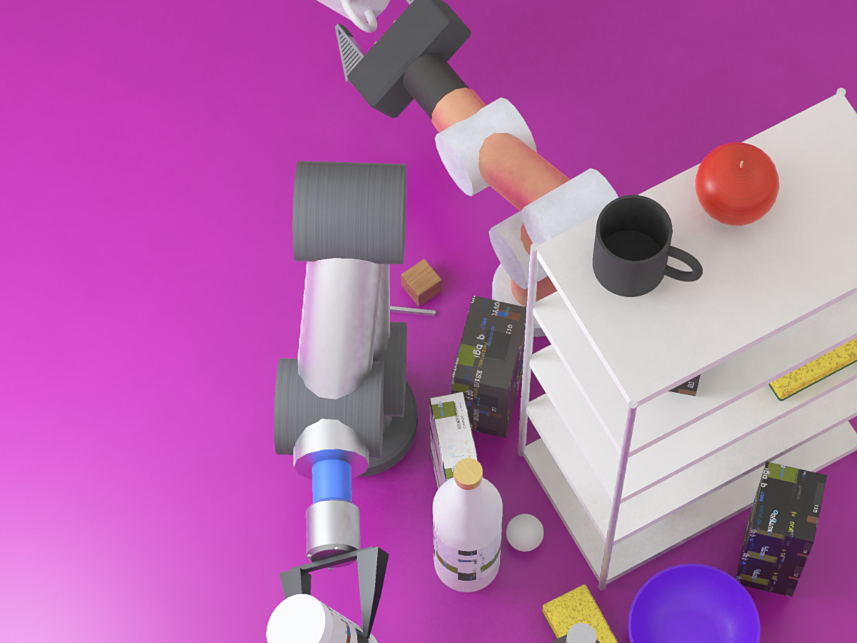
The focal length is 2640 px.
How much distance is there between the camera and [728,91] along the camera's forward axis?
327.9 centimetres

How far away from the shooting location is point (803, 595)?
9.914 feet

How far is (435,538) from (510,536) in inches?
4.97

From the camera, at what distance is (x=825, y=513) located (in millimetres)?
3061

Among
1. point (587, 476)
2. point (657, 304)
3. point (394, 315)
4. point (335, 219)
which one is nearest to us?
point (657, 304)

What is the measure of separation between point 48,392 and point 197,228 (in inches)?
10.71

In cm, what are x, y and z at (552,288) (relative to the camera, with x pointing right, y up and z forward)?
(14.5, 3.8, 308.3)

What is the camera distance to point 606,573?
296.9cm

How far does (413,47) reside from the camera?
3.06 metres

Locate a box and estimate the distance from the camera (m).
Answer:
(490,364), 2.970 m

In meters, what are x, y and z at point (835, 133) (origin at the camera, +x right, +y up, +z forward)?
(0.402, 0.185, 2.611)

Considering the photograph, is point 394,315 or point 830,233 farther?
point 394,315

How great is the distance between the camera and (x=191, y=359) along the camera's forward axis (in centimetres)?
314.4

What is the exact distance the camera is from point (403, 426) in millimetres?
3070

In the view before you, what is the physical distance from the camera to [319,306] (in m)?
2.79

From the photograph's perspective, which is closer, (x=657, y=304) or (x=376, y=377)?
(x=657, y=304)

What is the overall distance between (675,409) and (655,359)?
143 mm

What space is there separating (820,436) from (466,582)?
0.45 metres
